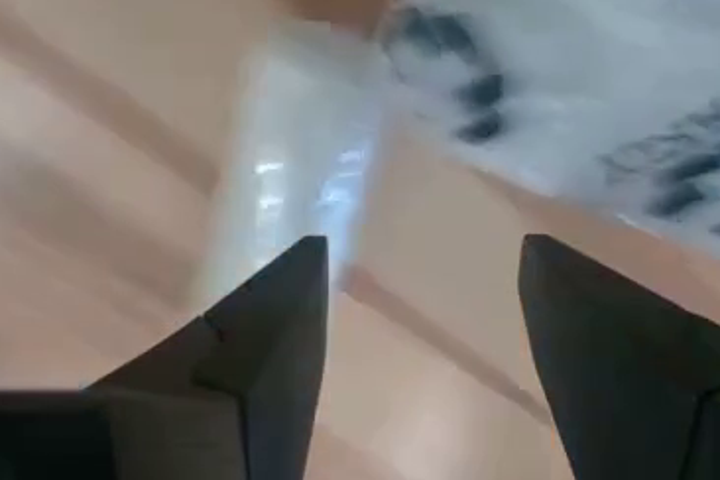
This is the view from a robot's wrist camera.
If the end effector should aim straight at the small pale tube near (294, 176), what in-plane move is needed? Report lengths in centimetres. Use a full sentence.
To line the gripper up with the small pale tube near (294, 176), it should move 2.5 centimeters left and 0.3 centimeters up.

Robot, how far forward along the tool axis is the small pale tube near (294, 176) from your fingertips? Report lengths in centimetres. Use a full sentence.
The remaining forward travel before the fingers are even with the small pale tube near (294, 176) is 2.9 centimeters.

